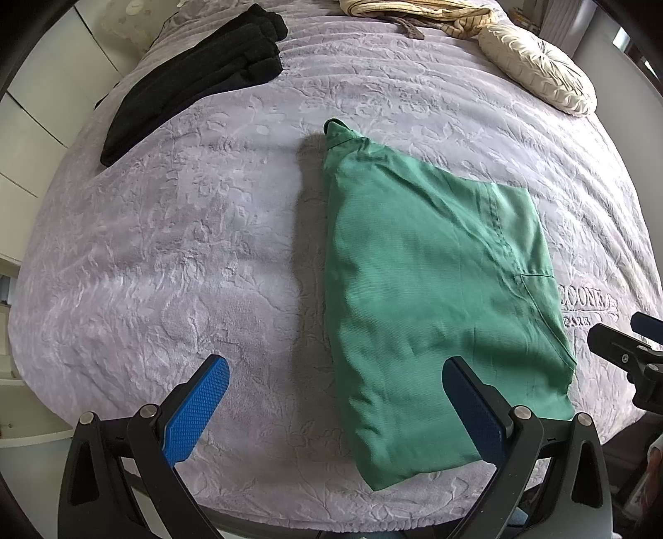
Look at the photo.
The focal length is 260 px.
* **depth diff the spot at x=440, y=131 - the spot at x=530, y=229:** 83 mm
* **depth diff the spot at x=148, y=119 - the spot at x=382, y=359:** 130 mm
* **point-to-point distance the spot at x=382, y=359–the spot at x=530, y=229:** 223 mm
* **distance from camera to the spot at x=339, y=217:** 237 mm
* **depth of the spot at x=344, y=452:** 213 mm
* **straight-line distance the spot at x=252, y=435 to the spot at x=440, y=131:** 453 mm
